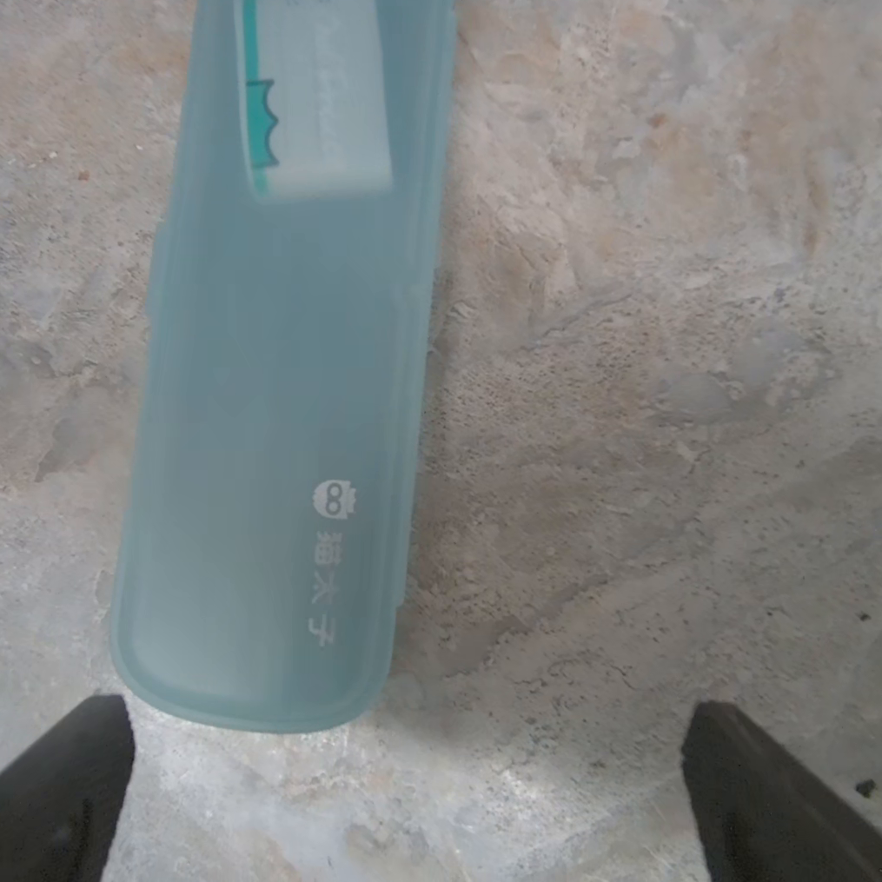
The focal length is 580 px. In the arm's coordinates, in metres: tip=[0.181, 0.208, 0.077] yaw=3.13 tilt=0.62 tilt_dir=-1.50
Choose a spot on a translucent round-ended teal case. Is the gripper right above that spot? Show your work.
Translucent round-ended teal case: at (294, 254)
Spot straight below the gripper: (428, 615)
Offset right in the image ≈ -0.038 m
Offset up in the image ≈ 0.095 m
Image right, in the arm's axes = (cos(yaw), sin(yaw)) = (cos(3.13), sin(3.13)) = (-1.000, 0.012)
Image up, in the arm's axes = (-sin(yaw), cos(yaw)) = (-0.012, -1.000)
Move = offset right × image right + offset up × image up = -0.038 × (-1.000, 0.012) + 0.095 × (-0.012, -1.000) = (0.037, -0.095) m
Goal = tip + move = (0.181, 0.208) + (0.037, -0.095) = (0.218, 0.113) m
Distance to move = √(0.037² + (-0.095)²) = 0.102 m
Lined up (within 0.02 m)? 0.102 ≥ 0.02, so no
